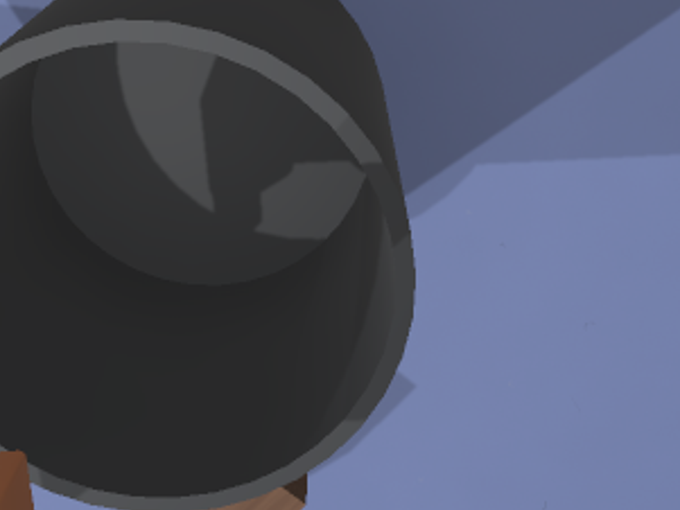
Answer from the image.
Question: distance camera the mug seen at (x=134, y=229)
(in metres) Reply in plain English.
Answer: The range from the camera to the mug seen at (x=134, y=229) is 0.269 m.

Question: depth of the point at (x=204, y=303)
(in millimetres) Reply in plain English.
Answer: Looking through the camera, the point at (x=204, y=303) is about 265 mm away.

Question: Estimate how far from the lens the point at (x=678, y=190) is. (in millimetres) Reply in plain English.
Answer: Measured from the camera, the point at (x=678, y=190) is 272 mm away.

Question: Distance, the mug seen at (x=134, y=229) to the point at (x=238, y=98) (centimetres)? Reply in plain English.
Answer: The estimated distance from the point at (x=238, y=98) to the mug seen at (x=134, y=229) is 3.8 cm.

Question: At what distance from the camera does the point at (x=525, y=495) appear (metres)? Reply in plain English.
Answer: In this image, the depth of the point at (x=525, y=495) is roughly 0.301 m.

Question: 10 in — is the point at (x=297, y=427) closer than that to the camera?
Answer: yep

